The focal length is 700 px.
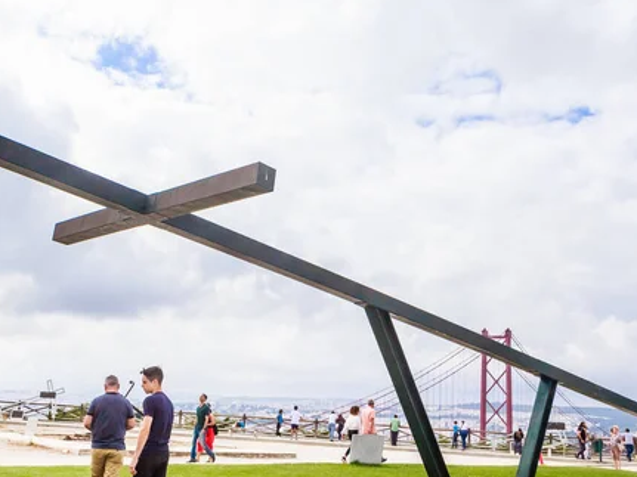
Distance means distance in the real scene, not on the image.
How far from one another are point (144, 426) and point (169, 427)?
203 mm

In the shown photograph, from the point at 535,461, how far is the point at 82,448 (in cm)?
905

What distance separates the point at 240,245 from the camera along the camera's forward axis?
27.4 feet

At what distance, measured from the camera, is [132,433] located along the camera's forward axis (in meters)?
23.6

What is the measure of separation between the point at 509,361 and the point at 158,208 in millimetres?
7569

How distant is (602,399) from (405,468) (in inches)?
158

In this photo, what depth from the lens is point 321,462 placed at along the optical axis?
1428 centimetres

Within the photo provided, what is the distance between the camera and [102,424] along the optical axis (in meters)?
6.60

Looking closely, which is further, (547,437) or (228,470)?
(547,437)

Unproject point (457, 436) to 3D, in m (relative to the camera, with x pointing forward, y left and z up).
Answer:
(26.24, -5.27, -7.51)

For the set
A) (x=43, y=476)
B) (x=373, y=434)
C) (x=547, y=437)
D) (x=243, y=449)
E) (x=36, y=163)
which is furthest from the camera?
(x=547, y=437)

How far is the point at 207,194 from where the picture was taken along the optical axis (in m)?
6.19

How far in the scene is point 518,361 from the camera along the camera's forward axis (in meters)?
12.0

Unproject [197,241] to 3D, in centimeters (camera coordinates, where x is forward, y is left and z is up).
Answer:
(785, 133, -4)

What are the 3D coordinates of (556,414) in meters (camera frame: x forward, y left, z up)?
(55.97, -19.36, -14.32)

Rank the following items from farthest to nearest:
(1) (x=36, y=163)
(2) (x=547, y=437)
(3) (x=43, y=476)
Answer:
1. (2) (x=547, y=437)
2. (3) (x=43, y=476)
3. (1) (x=36, y=163)

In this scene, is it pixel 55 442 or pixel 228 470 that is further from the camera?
pixel 55 442

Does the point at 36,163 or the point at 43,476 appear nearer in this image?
the point at 36,163

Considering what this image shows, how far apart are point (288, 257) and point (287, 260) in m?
0.06

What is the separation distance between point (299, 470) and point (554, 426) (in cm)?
1435

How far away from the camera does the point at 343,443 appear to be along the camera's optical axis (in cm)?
2551

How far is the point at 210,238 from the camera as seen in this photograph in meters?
7.91

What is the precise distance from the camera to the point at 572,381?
41.4 ft
